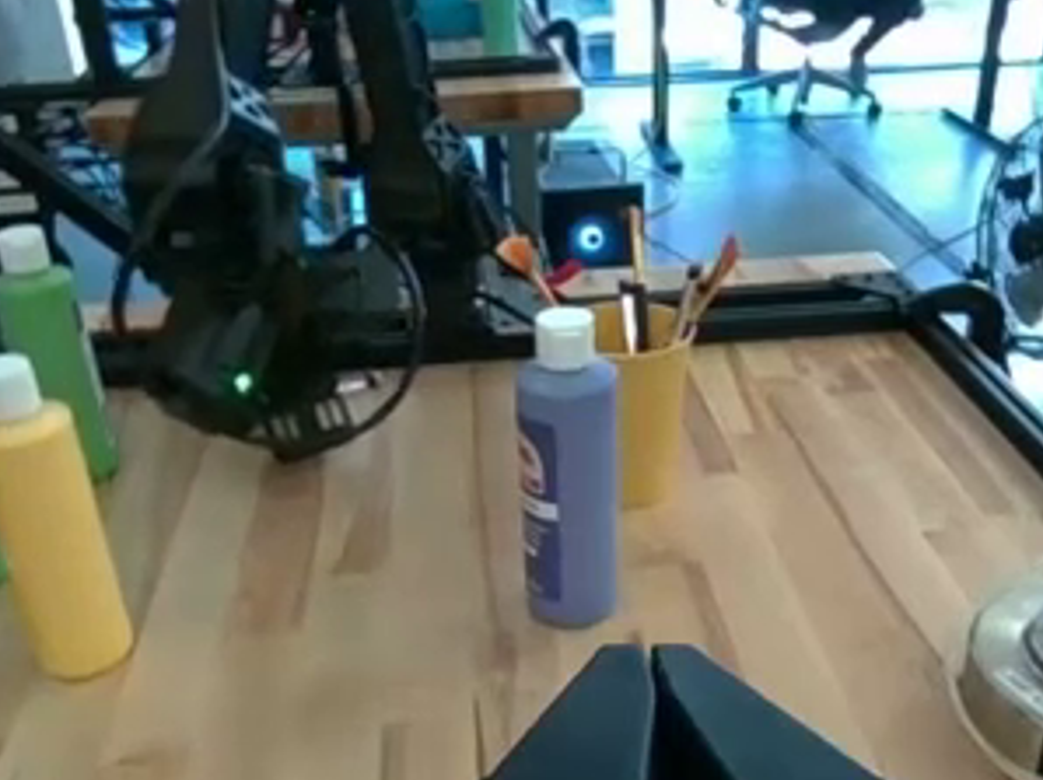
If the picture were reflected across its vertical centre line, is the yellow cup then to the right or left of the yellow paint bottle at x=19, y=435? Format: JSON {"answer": "left"}
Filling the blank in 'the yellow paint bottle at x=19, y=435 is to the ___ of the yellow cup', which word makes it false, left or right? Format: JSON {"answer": "right"}
